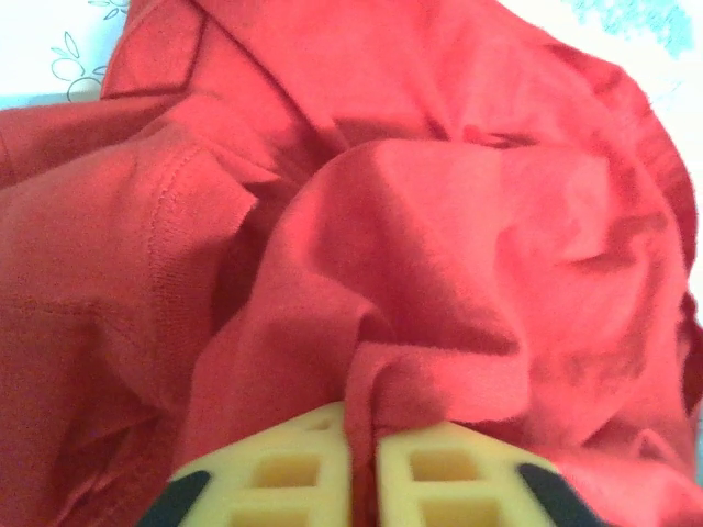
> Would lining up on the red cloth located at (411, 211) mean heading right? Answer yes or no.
Yes.
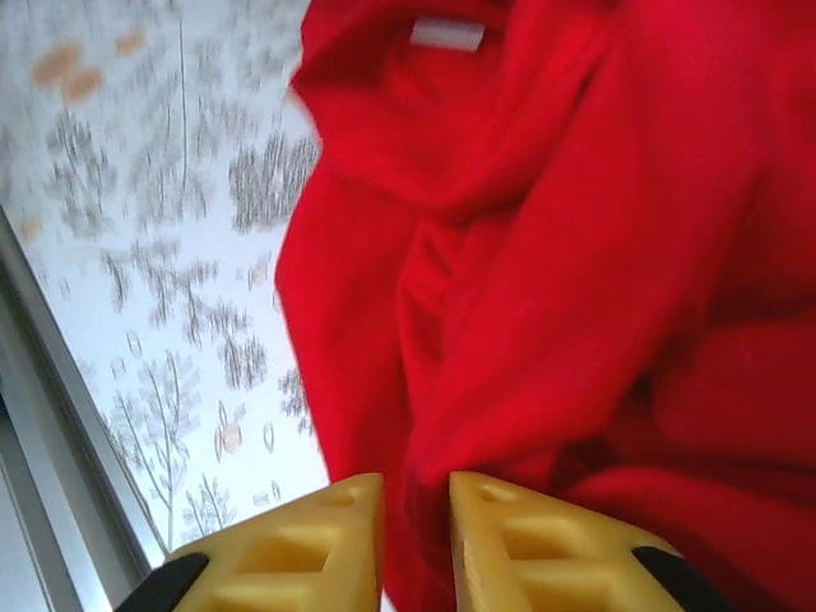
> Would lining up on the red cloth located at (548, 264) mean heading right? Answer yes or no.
Yes.
